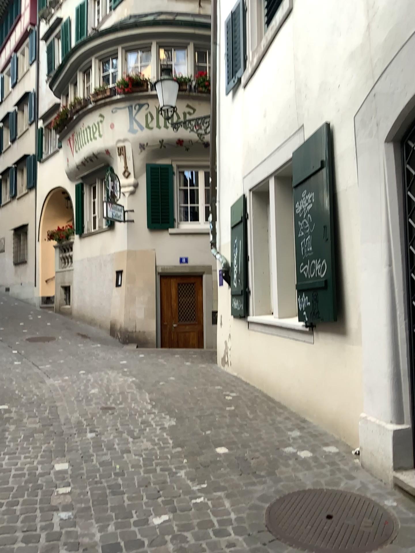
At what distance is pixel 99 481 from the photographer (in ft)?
10.2

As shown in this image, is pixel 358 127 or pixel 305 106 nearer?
pixel 358 127

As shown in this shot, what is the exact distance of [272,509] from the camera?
108 inches

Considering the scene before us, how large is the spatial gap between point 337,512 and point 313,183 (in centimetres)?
260

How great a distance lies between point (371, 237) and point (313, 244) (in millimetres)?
965

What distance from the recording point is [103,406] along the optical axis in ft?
16.0

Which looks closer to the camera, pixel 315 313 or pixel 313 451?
pixel 313 451

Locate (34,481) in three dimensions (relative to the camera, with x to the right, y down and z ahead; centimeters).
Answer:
(-115, 141, 308)

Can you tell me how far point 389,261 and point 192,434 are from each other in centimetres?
223

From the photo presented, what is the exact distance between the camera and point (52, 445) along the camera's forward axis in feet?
12.4

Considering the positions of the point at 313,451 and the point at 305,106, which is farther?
the point at 305,106

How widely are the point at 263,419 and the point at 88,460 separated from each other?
172cm

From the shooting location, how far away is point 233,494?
2934 mm

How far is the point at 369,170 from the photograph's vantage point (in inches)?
127

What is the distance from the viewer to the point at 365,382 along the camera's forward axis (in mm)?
3227

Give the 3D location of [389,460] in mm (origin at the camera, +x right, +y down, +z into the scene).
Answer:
(1162, 1208, 2939)

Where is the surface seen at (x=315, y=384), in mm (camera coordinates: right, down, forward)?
(1007, 1055, 4266)

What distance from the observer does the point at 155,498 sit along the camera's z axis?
2.88 metres

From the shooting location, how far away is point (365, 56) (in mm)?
3256

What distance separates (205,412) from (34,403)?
1815mm

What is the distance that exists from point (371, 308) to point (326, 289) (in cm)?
75
